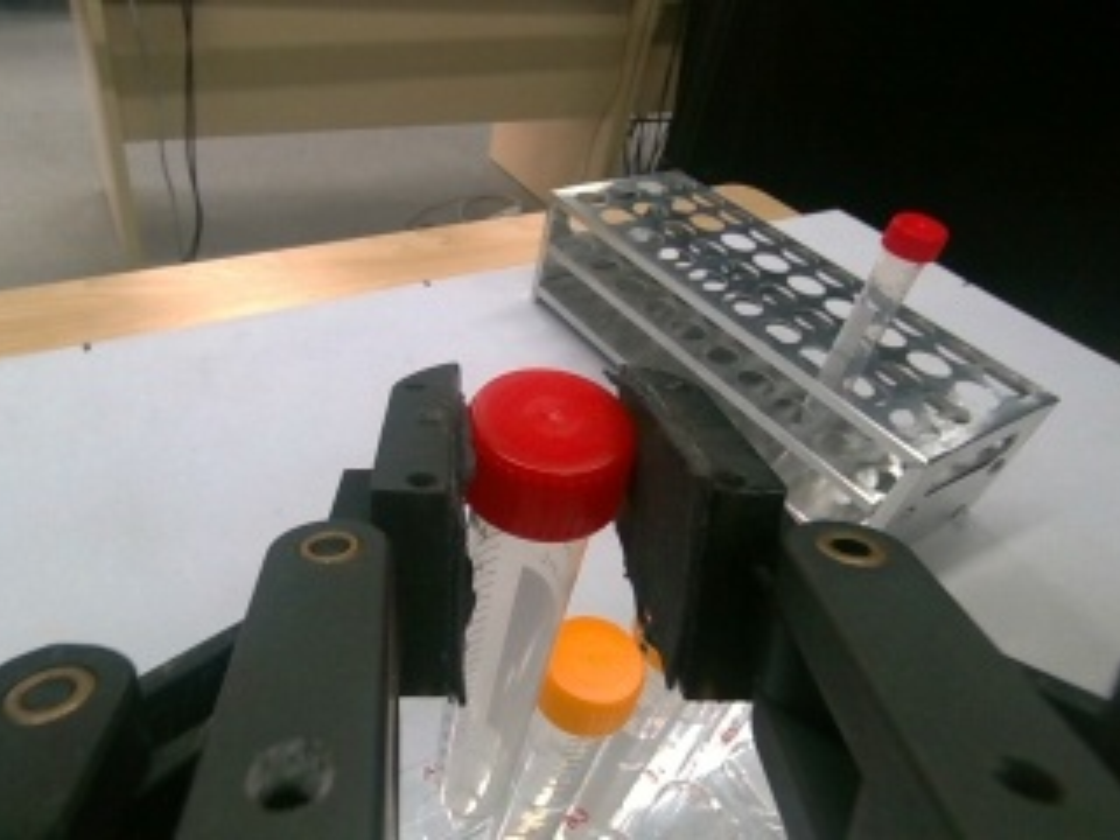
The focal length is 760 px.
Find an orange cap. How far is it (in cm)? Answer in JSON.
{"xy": [593, 673], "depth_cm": 14.3}
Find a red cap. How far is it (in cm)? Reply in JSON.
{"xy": [551, 428], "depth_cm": 9.5}
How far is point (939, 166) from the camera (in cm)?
116.4
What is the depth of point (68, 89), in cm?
258.5
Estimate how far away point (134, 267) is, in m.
1.656
